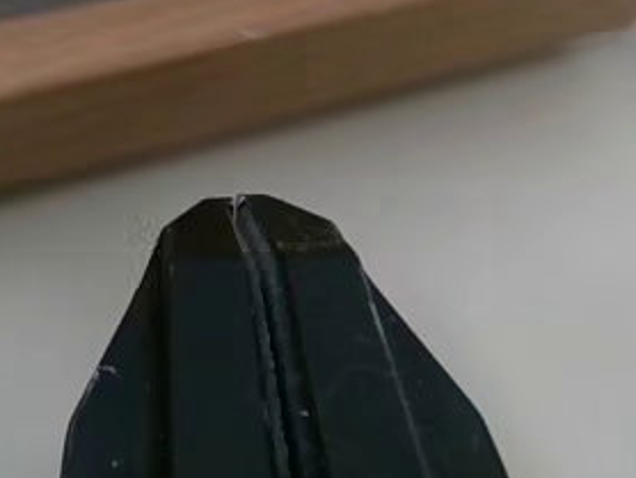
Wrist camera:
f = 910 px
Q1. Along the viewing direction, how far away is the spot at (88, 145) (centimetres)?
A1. About 10.8 cm.

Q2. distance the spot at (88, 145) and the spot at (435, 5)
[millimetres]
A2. About 47 mm.

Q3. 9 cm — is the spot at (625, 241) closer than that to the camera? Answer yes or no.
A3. No.

